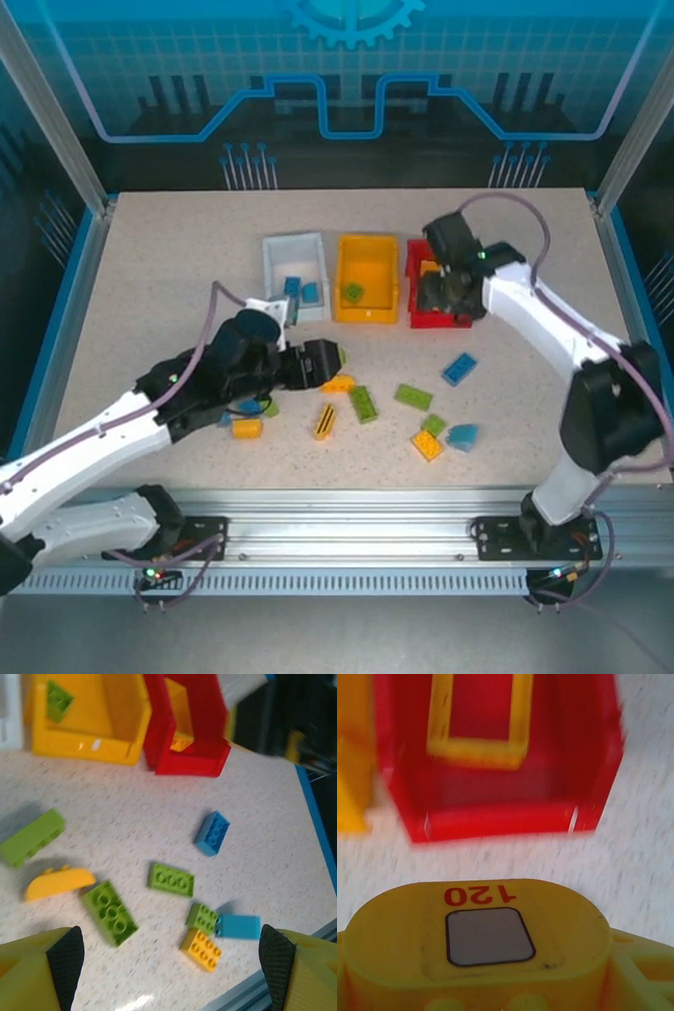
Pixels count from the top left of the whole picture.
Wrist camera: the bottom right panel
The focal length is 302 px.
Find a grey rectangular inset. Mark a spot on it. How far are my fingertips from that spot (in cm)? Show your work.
Where the fingertips would meet: at (479, 941), depth ≈ 9.3 cm
Grey rectangular inset: at (489, 936), depth ≈ 6.7 cm
Ahead = object depth - fingertip depth = 6.7 - 9.3 = -2.6 cm
Right of the fingertips ≈ 0.2 cm
Down from the fingertips ≈ -1.1 cm
Total distance = √(ahead² + right² + down²) = √((-2.6)² + 0.2² + (-1.1)²) = 2.8 cm
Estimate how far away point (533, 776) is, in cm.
22.1
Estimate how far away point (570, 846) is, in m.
0.222
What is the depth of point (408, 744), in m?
0.171
